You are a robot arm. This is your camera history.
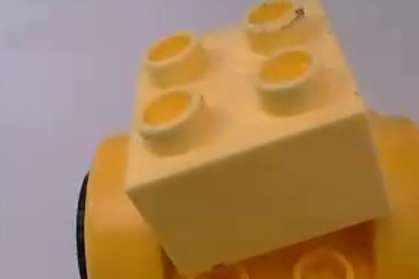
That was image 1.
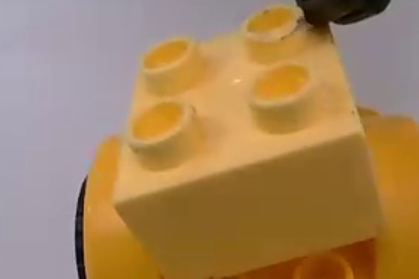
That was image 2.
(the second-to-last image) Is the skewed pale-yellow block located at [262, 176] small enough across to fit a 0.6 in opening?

no

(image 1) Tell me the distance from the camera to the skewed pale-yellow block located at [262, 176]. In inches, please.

about 3.0 in

